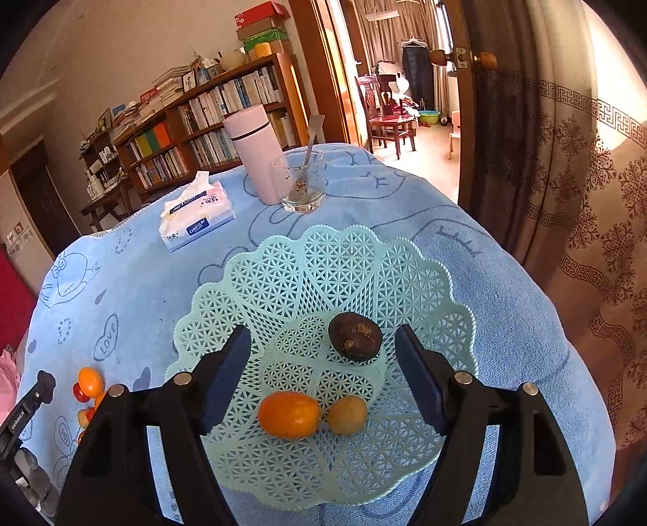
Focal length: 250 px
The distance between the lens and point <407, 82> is 7.2 ft.
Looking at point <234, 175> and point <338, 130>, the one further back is point <338, 130>.
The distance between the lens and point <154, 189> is 5.4 ft.
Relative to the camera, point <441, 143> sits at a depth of 8.7 ft.
